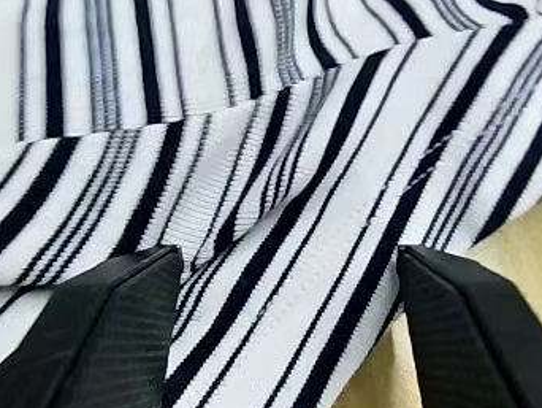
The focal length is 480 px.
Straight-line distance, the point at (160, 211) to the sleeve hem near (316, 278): 37 mm.
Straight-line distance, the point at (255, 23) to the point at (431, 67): 44 mm.
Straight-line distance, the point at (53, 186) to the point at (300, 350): 63 mm.
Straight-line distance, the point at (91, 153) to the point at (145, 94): 18 mm.
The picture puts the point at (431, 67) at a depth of 116 mm.
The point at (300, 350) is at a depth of 99 mm.
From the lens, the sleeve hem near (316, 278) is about 103 mm away.
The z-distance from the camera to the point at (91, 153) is 108 mm.
